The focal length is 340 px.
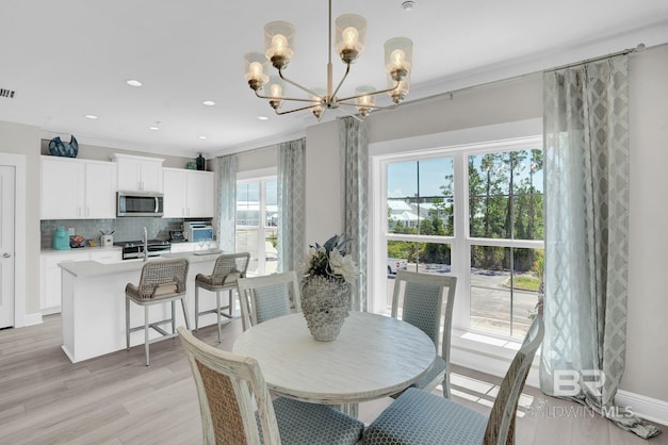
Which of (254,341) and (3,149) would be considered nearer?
(254,341)

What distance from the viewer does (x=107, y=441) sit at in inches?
84.4

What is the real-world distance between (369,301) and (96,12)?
335 cm

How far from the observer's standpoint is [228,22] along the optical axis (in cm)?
221

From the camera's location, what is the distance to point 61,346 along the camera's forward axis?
143 inches

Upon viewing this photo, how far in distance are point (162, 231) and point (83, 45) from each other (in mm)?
4426

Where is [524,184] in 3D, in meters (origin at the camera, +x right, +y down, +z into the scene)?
(1.71, -0.34, 3.04)

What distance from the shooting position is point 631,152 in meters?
2.39

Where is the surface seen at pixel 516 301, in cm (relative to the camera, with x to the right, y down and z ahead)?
(168, 73, 312)

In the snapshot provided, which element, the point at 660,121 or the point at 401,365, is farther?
the point at 660,121

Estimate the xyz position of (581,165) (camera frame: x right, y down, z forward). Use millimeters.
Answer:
(1845, -425, 2526)

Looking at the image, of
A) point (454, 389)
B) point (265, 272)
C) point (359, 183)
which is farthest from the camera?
point (265, 272)

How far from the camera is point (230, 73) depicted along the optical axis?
3007 mm

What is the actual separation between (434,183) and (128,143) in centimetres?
519

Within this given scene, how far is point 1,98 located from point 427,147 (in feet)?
14.3

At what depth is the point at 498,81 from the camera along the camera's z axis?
2.89m

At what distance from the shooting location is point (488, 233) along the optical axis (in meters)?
3.22

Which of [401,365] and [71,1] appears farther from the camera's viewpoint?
[71,1]

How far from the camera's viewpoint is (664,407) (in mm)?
2302

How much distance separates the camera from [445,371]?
2145 millimetres

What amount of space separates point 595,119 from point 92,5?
3.42 m

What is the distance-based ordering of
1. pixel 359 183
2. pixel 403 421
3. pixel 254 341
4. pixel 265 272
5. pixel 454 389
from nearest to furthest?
pixel 403 421 < pixel 254 341 < pixel 454 389 < pixel 359 183 < pixel 265 272

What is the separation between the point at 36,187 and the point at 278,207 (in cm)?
309
